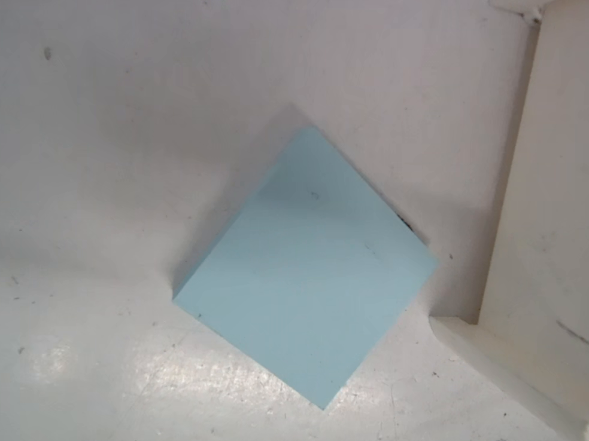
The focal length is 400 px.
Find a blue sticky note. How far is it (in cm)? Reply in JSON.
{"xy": [310, 275], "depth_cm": 15.3}
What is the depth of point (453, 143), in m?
0.167
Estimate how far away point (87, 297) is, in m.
0.140
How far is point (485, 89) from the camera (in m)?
0.166
